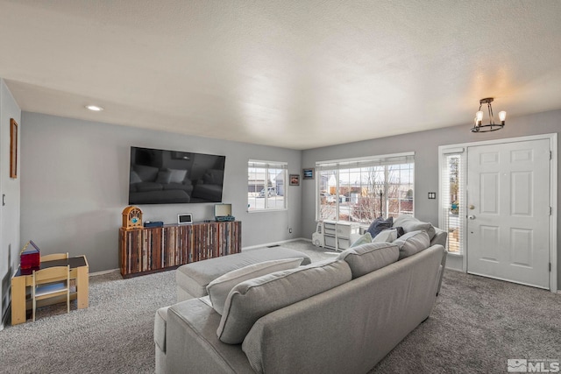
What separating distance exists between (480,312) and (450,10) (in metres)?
2.90

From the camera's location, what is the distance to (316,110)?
11.0 ft

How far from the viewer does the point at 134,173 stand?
4.21 m

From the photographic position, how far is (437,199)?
4.36 metres

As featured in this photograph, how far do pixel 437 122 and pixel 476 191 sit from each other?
1.20m

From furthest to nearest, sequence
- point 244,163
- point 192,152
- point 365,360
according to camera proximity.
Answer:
point 244,163 > point 192,152 > point 365,360

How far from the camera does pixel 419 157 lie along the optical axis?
4594 millimetres

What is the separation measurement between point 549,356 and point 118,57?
4.06 m

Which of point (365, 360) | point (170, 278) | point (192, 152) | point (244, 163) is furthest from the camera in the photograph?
point (244, 163)

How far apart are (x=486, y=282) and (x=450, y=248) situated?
678 millimetres

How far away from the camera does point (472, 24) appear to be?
1.60 m

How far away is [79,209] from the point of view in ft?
12.9

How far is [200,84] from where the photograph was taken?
254cm

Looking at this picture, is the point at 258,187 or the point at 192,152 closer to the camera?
the point at 192,152

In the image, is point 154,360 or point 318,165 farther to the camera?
point 318,165

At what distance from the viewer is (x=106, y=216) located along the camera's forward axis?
13.6 ft

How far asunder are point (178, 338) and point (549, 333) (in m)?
3.18

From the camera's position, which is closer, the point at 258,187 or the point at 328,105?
the point at 328,105

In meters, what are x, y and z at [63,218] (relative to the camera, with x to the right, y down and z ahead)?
(-3.10, 0.45, 3.80)

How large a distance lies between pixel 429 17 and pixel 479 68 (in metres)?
1.01

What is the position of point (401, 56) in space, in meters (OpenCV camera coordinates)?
(0.89, -0.97, 1.97)

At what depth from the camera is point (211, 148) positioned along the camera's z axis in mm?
5242

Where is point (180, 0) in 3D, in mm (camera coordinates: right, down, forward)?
(-528, -982, 1397)
